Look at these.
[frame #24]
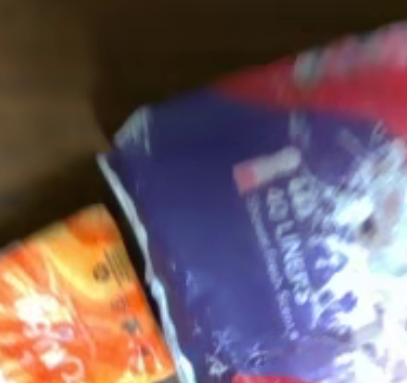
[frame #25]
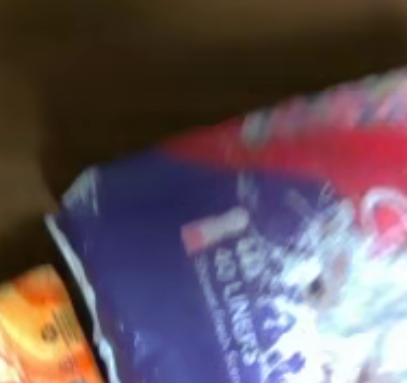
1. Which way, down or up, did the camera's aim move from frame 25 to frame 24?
Down.
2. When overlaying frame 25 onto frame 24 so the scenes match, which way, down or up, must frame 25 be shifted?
Up.
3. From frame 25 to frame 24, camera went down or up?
Down.
